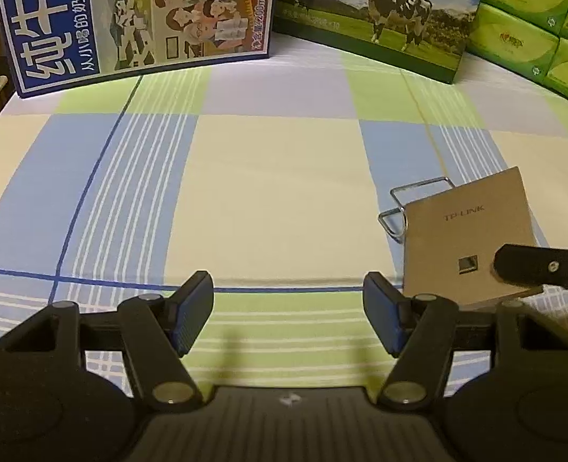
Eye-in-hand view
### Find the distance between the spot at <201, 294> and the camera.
Approx. 12.7 cm

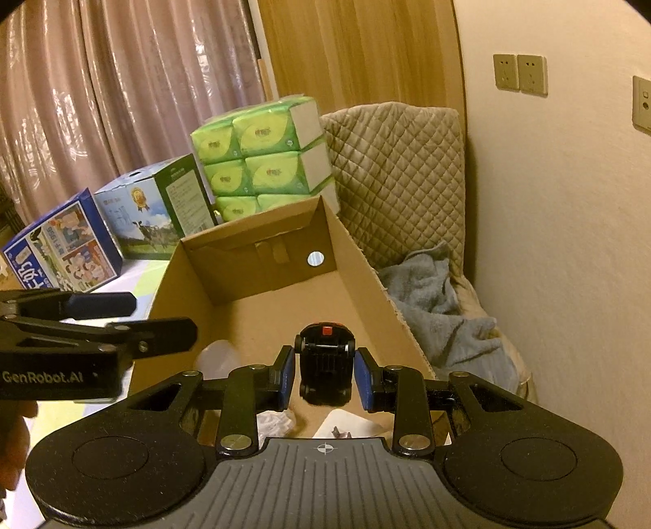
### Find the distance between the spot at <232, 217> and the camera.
Approx. 64.6 cm

